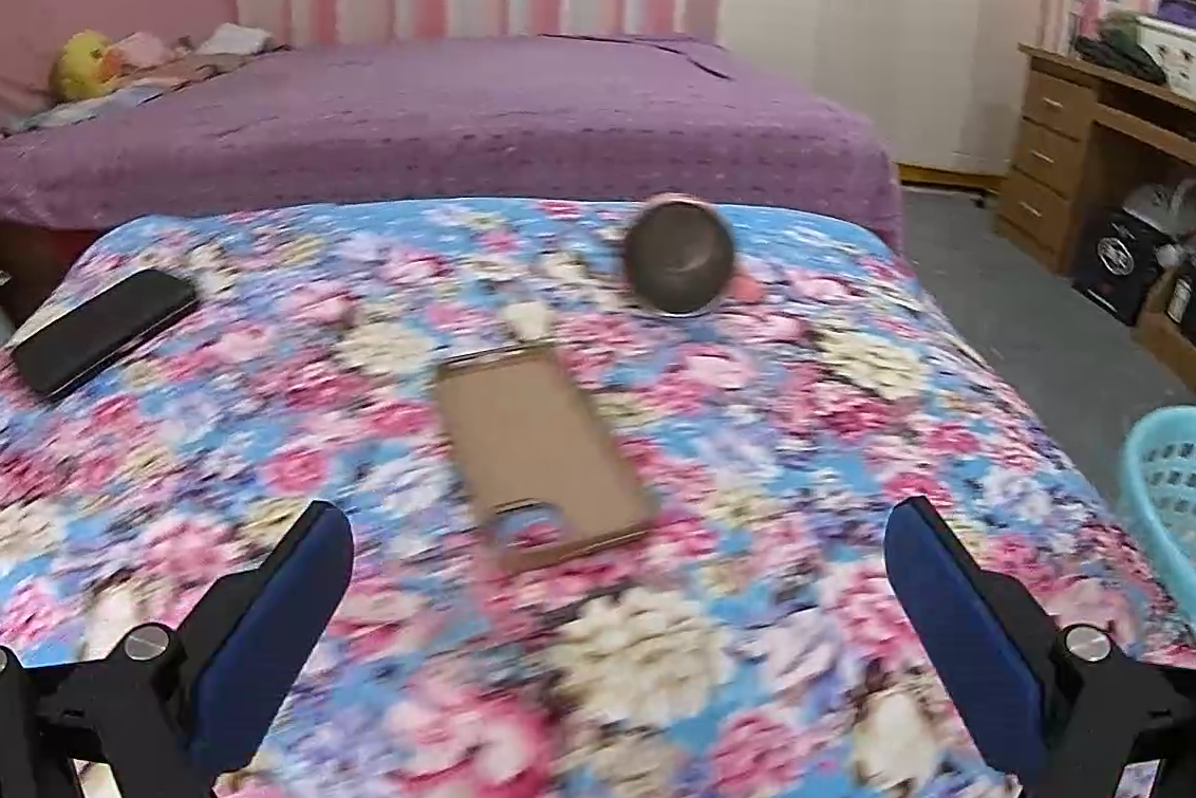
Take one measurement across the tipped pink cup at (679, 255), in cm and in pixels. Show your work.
True size ≈ 7.7 cm
Edge pixels: (619, 255), (736, 255)
Apparent size = 736 - 619 = 117 px
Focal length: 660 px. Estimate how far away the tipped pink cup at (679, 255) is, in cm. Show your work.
Distance from the camera = focal length · true size / apparent size = 660 · 7.7 / 117 = 43.4 cm
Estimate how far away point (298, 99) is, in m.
1.22
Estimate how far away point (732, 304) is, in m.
0.45
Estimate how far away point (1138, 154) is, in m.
1.61
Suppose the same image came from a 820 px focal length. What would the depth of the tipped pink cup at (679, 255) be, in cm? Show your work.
Distance from the camera = focal length · true size / apparent size = 820 · 7.7 / 117 = 54.0 cm
